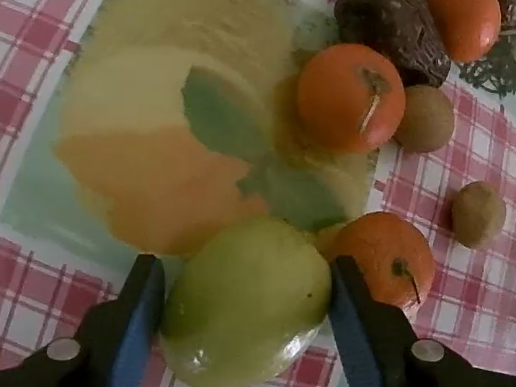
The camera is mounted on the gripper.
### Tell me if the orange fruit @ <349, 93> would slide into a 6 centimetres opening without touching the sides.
Yes.

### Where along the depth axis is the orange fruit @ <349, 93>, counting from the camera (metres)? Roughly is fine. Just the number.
0.13

